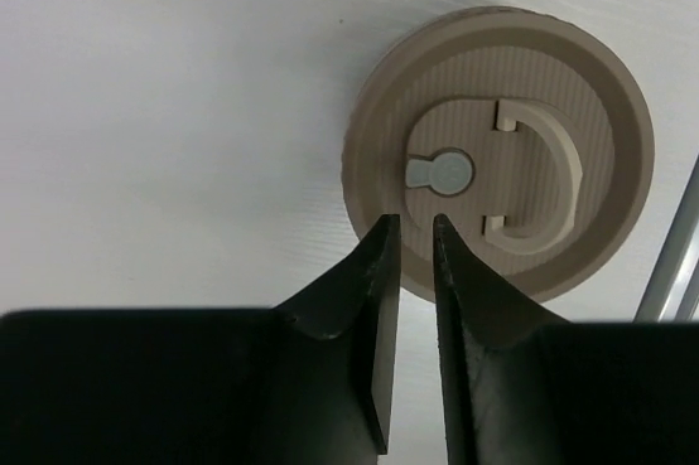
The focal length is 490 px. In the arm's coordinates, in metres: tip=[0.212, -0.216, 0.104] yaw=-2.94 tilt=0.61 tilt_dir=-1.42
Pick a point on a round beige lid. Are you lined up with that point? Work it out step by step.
Round beige lid: pixel (500, 121)
Spot straight below the gripper: (411, 194)
Offset right in the image ≈ 0.031 m
Offset up in the image ≈ 0.026 m
Image right, in the arm's axes = (cos(yaw), sin(yaw)) = (cos(-2.94), sin(-2.94)) = (-0.980, -0.200)
Image up, in the arm's axes = (-sin(yaw), cos(yaw)) = (0.200, -0.980)
Move = offset right · image right + offset up · image up = 0.031 · (-0.980, -0.200) + 0.026 · (0.200, -0.980) = (-0.025, -0.032) m
Goal = tip + move = (0.212, -0.216) + (-0.025, -0.032) = (0.187, -0.248) m
Distance to move = √((-0.025)² + (-0.032)²) = 0.041 m
Lined up (within 0.02 m)? 0.041 ≥ 0.02, so no
